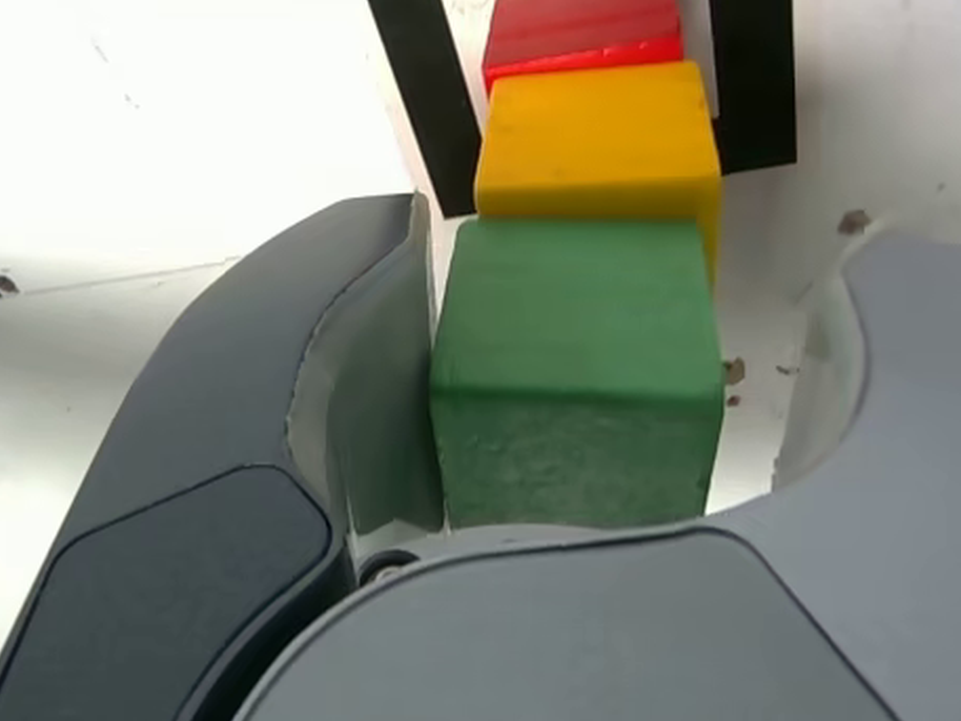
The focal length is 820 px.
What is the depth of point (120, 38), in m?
0.22
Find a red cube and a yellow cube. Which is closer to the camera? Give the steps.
Red cube: at (610, 19), depth: about 16.9 cm
Yellow cube: at (617, 141), depth: about 14.0 cm
Depths: 14.0 < 16.9
Answer: yellow cube
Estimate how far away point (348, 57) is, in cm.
21.5
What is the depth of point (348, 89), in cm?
22.1
